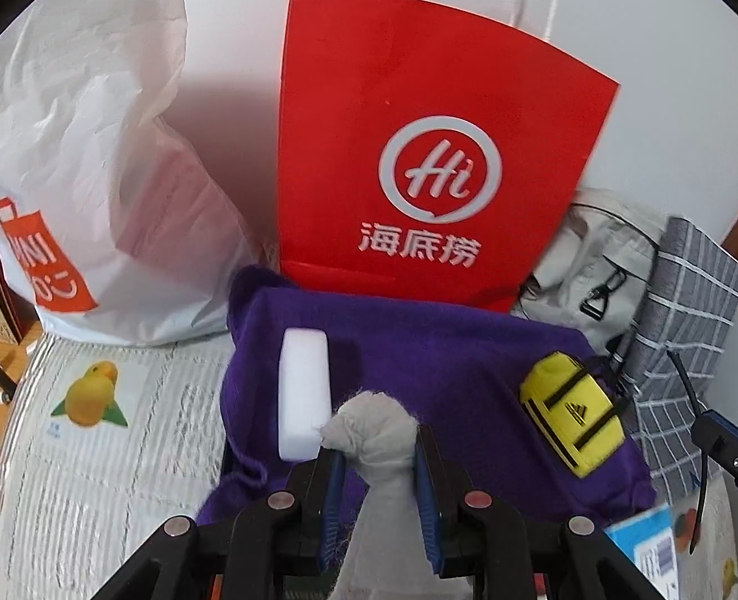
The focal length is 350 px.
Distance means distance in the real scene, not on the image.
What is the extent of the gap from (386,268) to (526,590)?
10.35 inches

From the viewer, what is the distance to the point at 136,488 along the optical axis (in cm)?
18.0

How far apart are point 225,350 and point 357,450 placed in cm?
21.4

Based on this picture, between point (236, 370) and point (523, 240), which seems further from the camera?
point (523, 240)

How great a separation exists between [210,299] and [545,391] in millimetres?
296

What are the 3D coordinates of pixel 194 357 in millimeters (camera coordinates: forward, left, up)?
(265, 150, -45)

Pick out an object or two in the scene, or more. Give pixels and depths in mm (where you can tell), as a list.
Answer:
- grey cloth (377, 490): 101 mm
- white plastic bag (86, 182)
- red paper bag (427, 143): 211 mm
- blue box (645, 546)

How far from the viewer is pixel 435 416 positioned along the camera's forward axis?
10.29 inches

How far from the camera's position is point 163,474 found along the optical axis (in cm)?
19.3

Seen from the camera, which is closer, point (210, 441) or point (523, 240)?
point (210, 441)

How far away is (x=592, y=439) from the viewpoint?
0.24 metres

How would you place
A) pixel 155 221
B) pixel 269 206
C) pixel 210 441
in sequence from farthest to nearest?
pixel 269 206 → pixel 210 441 → pixel 155 221

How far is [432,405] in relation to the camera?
26.8 cm

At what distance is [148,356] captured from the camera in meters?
0.25

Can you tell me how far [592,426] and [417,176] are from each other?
256 mm

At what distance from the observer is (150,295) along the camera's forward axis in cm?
20.8

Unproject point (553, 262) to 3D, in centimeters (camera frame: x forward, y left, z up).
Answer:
(31.4, -18.6, 4.3)

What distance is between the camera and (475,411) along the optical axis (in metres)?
0.27
